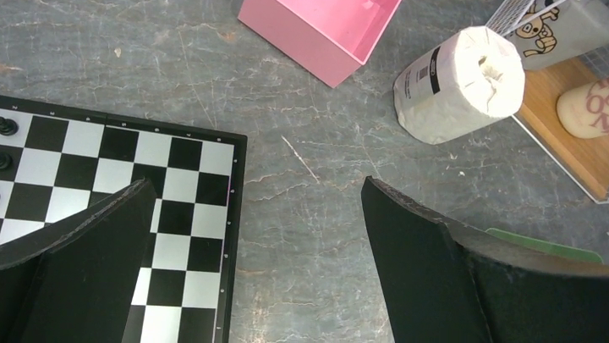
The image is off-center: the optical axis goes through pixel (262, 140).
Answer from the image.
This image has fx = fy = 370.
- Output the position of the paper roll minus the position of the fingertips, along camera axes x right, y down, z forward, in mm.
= 207, -73, 230
